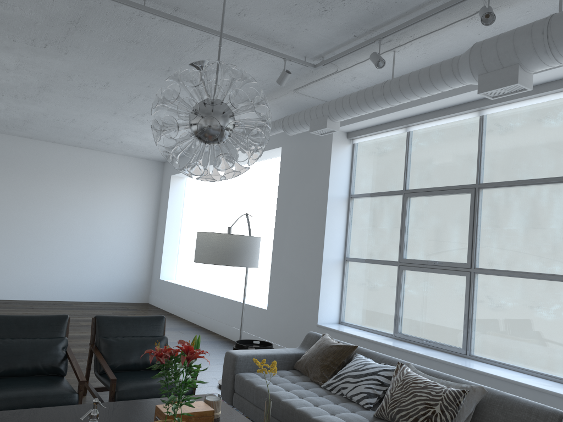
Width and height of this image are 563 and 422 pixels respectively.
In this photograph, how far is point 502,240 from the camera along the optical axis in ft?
56.4

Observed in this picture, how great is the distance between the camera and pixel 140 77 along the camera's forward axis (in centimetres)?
555

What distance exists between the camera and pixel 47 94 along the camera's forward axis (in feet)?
21.5

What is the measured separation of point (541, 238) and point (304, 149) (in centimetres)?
1440

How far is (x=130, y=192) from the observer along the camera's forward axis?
35.6ft

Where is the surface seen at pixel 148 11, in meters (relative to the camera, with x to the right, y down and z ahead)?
(-1.03, -1.55, 3.77)

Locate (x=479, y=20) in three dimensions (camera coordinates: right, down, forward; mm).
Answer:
(1471, -1418, 3619)

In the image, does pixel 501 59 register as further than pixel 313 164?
No

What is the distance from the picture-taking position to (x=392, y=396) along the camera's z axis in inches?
117

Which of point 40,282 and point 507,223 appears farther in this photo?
point 507,223

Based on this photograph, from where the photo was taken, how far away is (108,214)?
1060 centimetres

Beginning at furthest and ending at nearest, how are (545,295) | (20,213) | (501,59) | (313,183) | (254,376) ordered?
(545,295)
(20,213)
(313,183)
(254,376)
(501,59)

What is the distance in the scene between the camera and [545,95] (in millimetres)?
4000

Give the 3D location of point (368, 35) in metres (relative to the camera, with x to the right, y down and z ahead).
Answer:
(0.72, -1.45, 4.03)

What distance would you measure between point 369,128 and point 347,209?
39.9 inches

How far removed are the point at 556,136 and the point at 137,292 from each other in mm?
16193

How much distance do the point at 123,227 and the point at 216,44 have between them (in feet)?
23.5

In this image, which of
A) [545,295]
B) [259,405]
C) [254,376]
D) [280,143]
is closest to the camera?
[259,405]

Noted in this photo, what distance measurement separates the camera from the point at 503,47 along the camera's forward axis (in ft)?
10.4

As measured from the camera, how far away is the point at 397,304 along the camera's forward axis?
16.8ft

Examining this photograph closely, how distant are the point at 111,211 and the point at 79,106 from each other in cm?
396

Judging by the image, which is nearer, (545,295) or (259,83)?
(259,83)

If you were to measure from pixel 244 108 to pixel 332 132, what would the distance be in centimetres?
305
